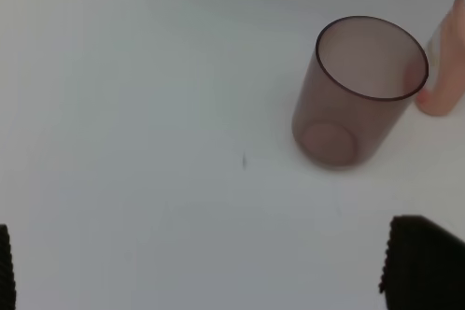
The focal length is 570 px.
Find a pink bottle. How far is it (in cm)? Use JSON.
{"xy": [451, 68], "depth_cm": 43.4}
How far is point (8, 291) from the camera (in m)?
0.113
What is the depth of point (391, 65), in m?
0.396
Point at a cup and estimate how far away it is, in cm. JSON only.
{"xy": [356, 97], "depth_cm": 35.6}
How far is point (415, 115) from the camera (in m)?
0.472
